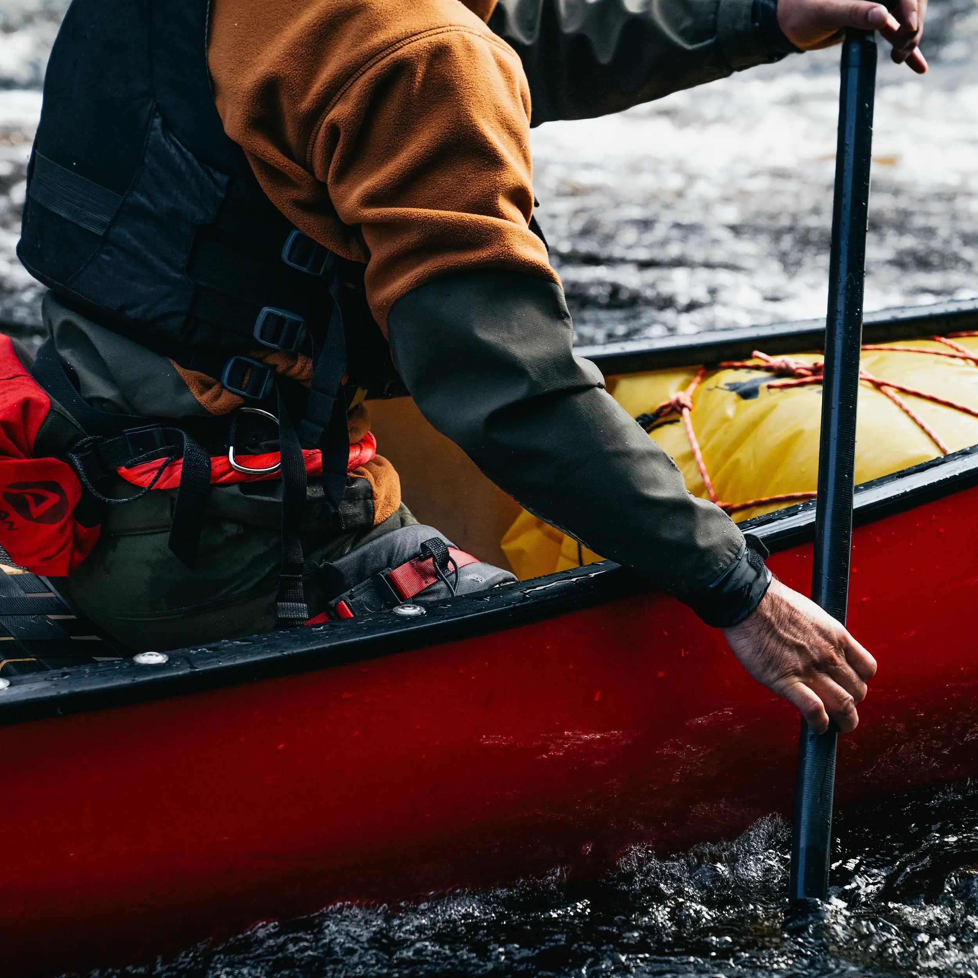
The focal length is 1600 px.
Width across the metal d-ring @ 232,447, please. Around 0.05 meters
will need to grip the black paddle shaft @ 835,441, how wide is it Around 0.03 meters
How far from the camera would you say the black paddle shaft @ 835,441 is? Around 1.61 meters
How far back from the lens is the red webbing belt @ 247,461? Around 1.50 meters
